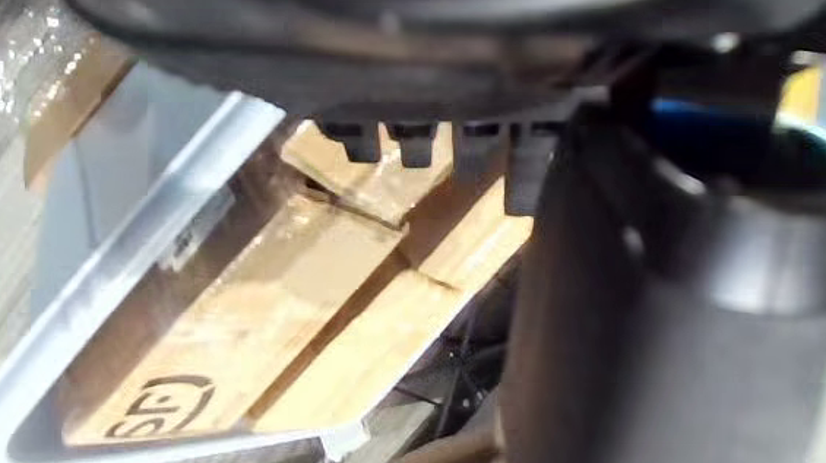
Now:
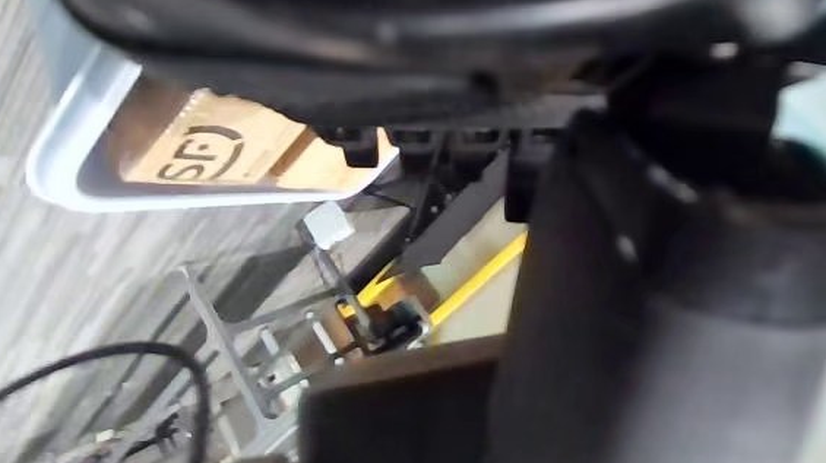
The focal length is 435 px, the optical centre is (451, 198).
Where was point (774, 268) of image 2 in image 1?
moved
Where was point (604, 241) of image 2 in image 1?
on the gripper
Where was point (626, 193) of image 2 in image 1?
on the gripper
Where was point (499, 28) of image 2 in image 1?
moved
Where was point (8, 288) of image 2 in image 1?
out of view
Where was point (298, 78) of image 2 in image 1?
on the gripper
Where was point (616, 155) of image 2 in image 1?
on the gripper
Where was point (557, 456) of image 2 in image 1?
on the gripper
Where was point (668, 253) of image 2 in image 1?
on the gripper
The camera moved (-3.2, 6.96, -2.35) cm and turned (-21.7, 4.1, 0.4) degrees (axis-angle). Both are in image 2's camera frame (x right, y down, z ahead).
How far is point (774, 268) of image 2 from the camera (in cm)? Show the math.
Match in image 1: it moved, so can't triangulate
Depth ≈ 3.9 cm
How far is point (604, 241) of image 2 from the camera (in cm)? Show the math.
Match in image 1: it moves with the camera, so can't triangulate
Depth ≈ 4.7 cm
